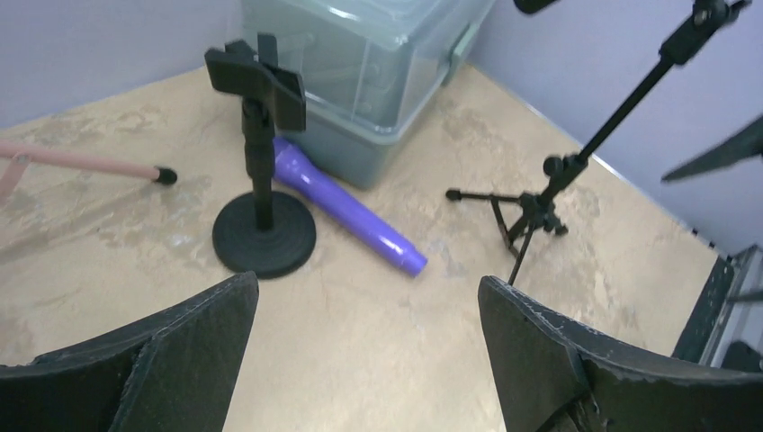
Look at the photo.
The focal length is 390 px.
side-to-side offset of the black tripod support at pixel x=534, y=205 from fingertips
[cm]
Around 16.8 cm right.
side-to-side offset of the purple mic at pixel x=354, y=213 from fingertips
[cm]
Around 2.9 cm left.
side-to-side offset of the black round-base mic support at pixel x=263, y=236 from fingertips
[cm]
Around 12.3 cm left.
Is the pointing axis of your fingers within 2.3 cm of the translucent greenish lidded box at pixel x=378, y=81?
no
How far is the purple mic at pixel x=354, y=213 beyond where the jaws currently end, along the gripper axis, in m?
0.213 m more.
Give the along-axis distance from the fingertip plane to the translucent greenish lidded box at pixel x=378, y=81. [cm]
About 25.4 cm along the axis.
